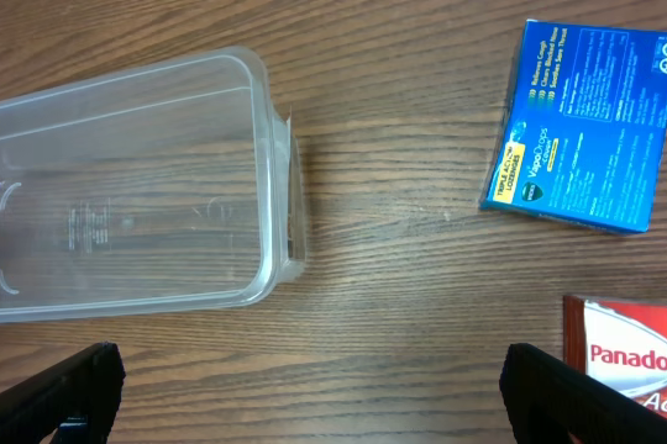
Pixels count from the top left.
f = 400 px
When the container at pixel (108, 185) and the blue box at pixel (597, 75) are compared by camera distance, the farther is the container.
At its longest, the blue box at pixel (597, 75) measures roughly 11.3 cm.
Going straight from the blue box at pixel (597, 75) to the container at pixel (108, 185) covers 35.6 cm.
